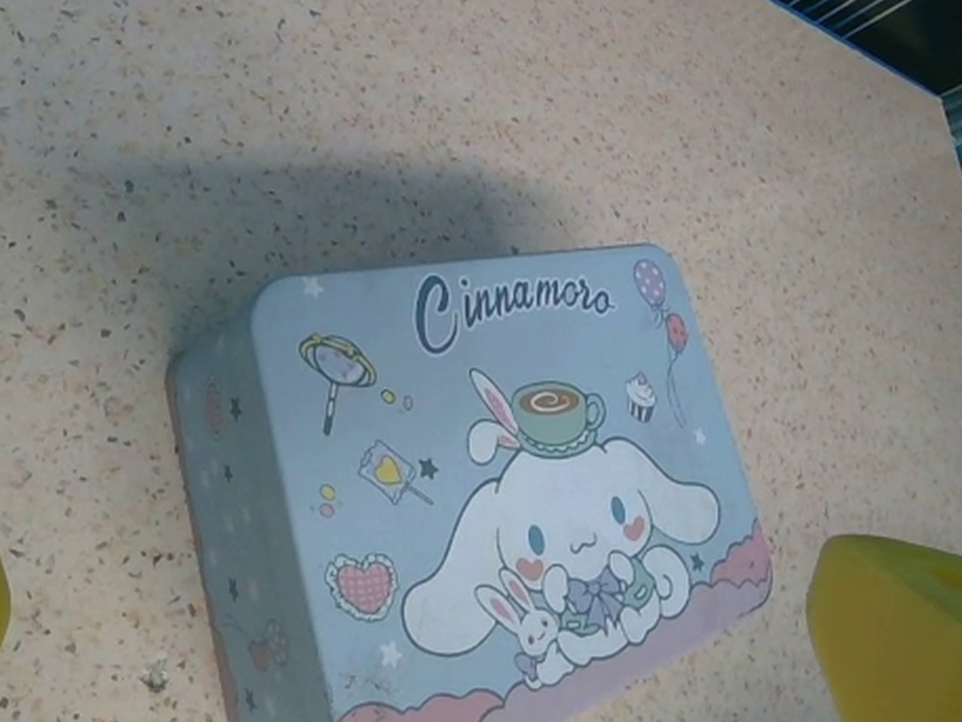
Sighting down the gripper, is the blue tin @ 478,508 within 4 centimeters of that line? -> Nope
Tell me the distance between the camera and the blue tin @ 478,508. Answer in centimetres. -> About 22.1 centimeters
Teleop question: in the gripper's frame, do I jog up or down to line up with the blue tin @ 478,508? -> Down
